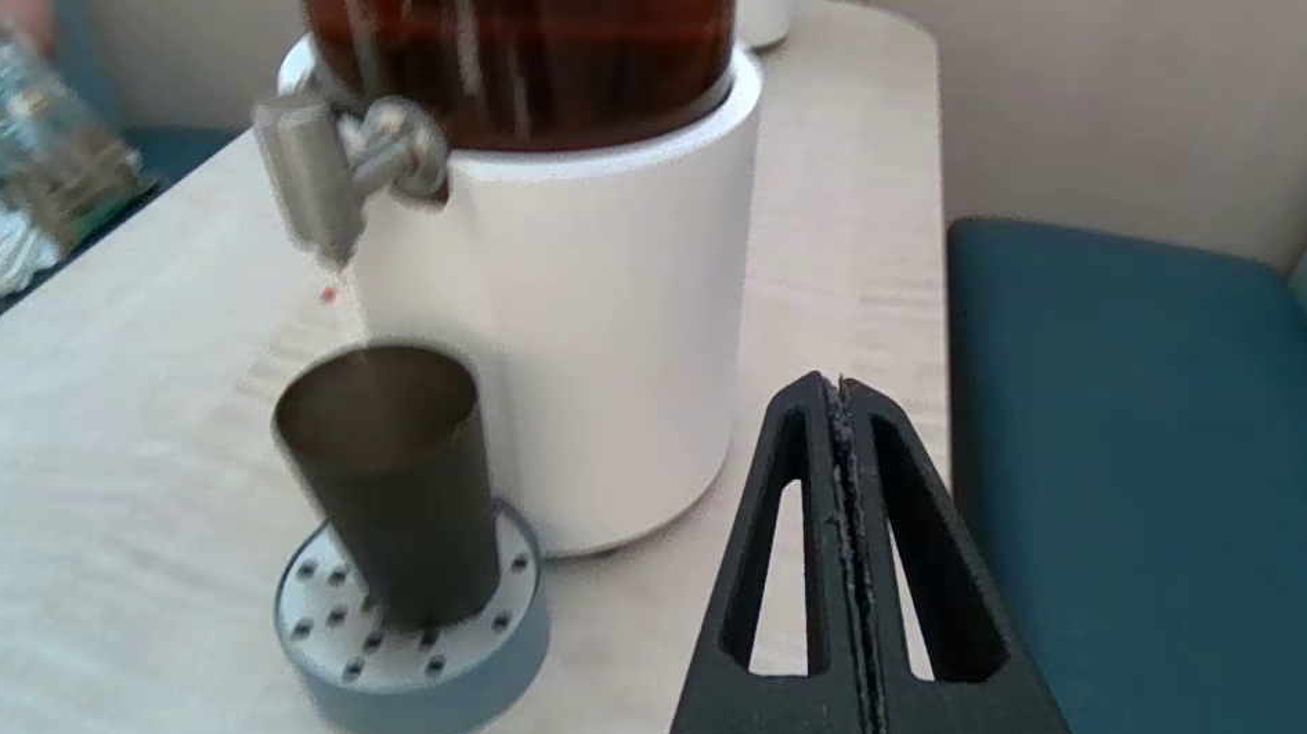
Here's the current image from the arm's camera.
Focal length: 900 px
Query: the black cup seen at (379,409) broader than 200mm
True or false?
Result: false
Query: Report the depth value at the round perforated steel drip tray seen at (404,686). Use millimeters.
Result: It's 385mm away.
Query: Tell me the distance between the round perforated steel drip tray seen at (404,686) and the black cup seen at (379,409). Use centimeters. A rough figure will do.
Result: approx 12cm
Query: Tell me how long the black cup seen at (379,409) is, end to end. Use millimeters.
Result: Around 126mm long.
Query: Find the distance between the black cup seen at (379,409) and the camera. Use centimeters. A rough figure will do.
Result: 38cm or so.
